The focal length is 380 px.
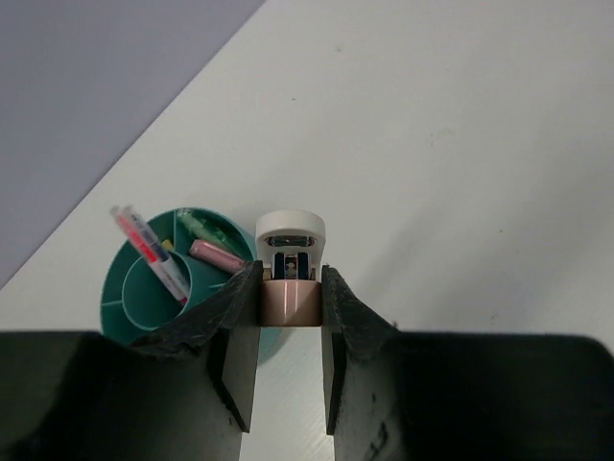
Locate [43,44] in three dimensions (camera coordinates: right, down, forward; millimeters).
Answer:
(-255, -183, 361)

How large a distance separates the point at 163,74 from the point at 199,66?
0.05 m

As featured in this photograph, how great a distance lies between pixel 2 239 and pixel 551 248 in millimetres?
595

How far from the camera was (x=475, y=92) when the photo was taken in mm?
387

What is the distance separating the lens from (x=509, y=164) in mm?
356

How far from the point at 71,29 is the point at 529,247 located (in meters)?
0.48

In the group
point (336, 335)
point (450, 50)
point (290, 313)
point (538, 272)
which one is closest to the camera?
point (336, 335)

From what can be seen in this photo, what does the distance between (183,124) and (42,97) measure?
0.15m

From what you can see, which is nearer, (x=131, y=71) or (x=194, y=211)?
(x=194, y=211)

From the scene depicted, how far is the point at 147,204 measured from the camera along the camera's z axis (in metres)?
0.46

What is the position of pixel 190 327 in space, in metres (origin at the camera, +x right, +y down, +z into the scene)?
(-0.026, 0.021, 0.084)

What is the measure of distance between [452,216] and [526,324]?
0.11 meters

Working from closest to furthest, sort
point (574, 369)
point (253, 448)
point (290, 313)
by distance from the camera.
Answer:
point (574, 369) < point (290, 313) < point (253, 448)

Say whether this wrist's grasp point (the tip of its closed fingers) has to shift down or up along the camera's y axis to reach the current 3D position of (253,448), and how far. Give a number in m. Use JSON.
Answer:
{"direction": "down", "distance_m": 0.181}

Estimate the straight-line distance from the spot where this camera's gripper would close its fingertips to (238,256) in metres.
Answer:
0.19

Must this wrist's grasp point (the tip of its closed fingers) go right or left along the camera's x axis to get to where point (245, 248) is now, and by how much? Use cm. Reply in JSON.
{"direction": "left", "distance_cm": 4.9}

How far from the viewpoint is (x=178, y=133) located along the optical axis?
48.4cm

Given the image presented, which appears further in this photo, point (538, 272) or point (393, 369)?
point (538, 272)

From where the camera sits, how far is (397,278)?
1.164 feet

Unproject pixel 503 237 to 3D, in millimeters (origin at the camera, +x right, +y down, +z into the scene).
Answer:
(178, 3, 339)

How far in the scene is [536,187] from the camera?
1.128 ft

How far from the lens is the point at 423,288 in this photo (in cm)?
34.5

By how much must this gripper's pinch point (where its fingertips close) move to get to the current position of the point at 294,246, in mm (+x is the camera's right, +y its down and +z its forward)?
(1, -12, -8)

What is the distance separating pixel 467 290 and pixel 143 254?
0.900ft

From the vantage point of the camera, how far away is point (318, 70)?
451 mm

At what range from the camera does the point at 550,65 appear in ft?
1.23

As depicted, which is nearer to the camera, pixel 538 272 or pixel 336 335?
pixel 336 335
